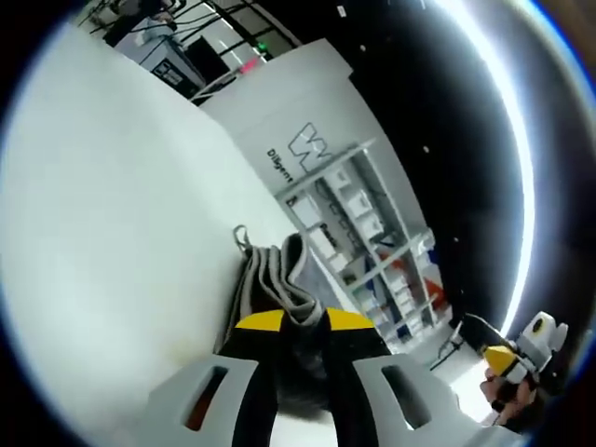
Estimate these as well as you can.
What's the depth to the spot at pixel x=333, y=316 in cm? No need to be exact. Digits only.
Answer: 10
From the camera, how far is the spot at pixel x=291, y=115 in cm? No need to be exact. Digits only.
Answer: 300
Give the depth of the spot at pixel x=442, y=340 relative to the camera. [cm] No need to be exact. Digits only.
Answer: 387
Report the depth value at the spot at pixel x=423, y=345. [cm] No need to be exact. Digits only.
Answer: 408
